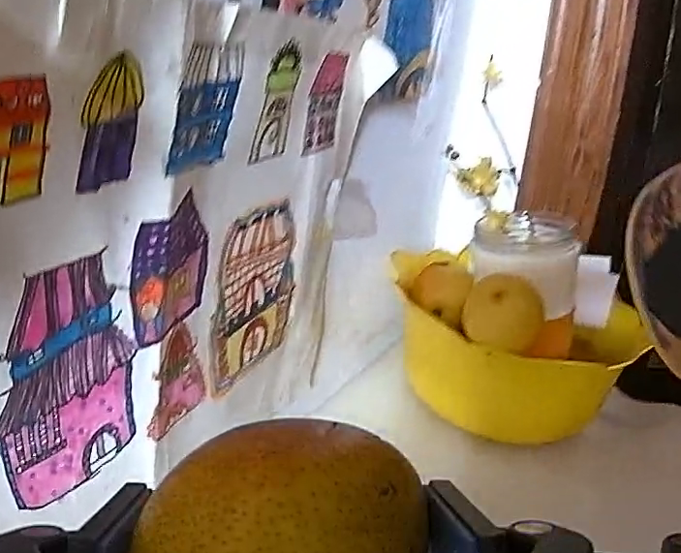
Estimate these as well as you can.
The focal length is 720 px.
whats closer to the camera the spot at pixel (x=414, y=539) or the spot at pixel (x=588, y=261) The spot at pixel (x=414, y=539).
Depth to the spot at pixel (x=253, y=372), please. 428 mm.
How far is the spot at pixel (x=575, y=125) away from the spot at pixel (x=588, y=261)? 122 mm.
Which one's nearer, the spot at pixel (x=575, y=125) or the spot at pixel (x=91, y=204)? The spot at pixel (x=91, y=204).
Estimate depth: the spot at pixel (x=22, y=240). 247 mm.
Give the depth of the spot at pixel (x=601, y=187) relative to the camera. 612 mm.
